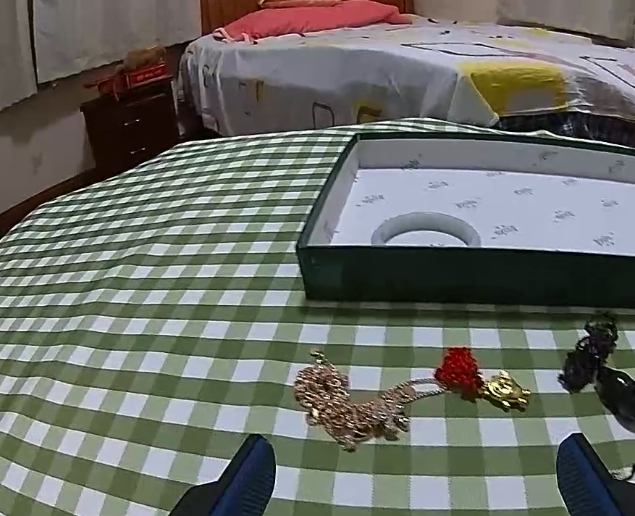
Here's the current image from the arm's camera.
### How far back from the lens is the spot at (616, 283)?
7.9 in.

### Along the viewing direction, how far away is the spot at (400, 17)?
83.8 in.

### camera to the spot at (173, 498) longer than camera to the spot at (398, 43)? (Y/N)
N.

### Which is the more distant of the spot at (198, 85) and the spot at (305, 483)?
The spot at (198, 85).

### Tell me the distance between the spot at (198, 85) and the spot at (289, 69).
43.0 in.

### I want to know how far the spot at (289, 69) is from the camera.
41.5 in.

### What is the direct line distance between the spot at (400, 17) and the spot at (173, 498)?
96.7 in.

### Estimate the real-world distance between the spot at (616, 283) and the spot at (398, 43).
33.2 in.

